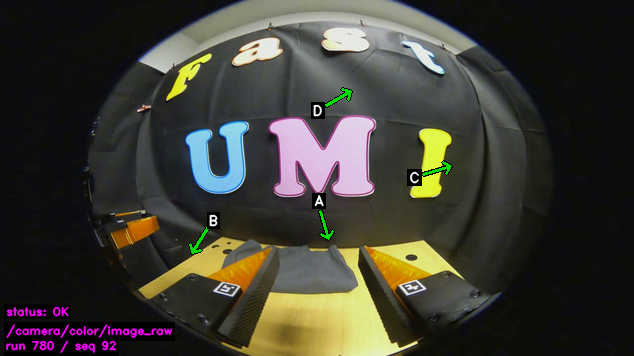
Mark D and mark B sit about one hundred twenty-five centimetres from each other.
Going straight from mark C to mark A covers sixty-three centimetres.
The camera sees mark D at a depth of forty-six centimetres.
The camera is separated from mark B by sixty-six centimetres.
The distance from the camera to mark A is sixty-five centimetres.
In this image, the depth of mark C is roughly forty-eight centimetres.
